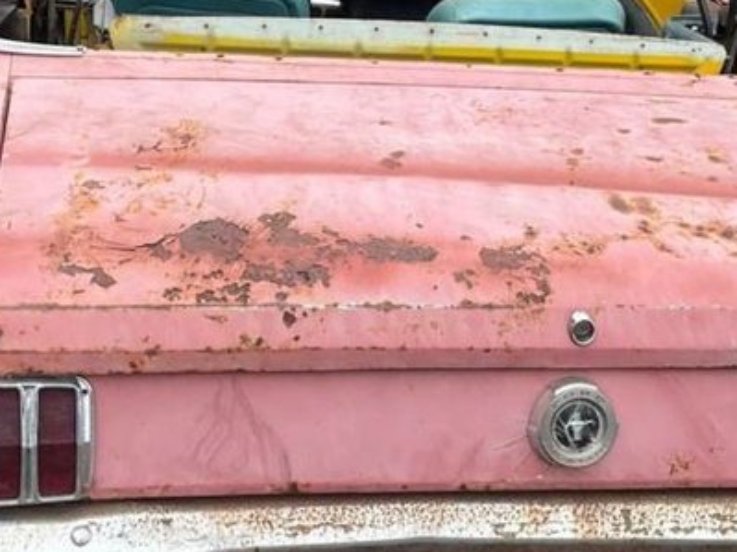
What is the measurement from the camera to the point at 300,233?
2027 mm

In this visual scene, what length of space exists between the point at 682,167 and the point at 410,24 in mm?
885

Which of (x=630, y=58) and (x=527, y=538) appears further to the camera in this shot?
(x=630, y=58)

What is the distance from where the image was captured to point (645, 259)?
2.01 metres

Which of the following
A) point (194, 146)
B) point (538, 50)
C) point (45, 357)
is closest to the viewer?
point (45, 357)

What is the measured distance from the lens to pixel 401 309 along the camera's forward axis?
6.24 ft

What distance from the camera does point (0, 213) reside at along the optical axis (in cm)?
205

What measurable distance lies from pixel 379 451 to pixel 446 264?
0.28 m

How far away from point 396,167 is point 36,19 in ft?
4.06

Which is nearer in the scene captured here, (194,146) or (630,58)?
(194,146)

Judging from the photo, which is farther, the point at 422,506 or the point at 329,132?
the point at 329,132

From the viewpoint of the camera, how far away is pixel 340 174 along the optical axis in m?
2.22

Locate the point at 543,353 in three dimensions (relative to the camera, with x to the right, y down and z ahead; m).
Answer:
(0.24, 0.11, 1.90)

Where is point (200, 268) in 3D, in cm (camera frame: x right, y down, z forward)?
(-23, -1, 195)

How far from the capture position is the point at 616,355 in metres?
1.92

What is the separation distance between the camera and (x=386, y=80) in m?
2.71

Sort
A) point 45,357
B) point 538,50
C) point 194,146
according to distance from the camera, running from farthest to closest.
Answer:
point 538,50, point 194,146, point 45,357

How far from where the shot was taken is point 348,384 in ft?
6.27

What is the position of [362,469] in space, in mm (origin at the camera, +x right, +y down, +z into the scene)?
(-7, 266, 1934)

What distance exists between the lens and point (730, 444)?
197 centimetres

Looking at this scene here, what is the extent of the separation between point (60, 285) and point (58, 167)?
1.21ft

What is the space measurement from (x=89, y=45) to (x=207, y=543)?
1.69 metres

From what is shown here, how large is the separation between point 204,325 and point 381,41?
125 centimetres
